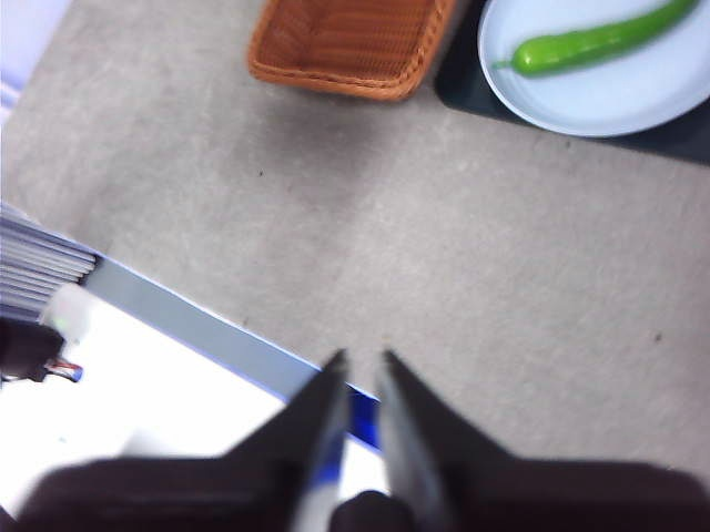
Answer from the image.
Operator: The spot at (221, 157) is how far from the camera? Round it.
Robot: 55 cm
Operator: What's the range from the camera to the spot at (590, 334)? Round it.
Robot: 36 cm
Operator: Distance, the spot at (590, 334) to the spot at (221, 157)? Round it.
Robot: 41 cm
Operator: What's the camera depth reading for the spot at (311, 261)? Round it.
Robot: 47 cm
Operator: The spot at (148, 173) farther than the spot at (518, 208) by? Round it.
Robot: 18 cm
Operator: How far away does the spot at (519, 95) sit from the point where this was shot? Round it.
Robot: 42 cm
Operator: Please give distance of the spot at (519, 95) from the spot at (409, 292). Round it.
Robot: 19 cm
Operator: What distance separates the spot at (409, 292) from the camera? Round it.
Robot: 43 cm
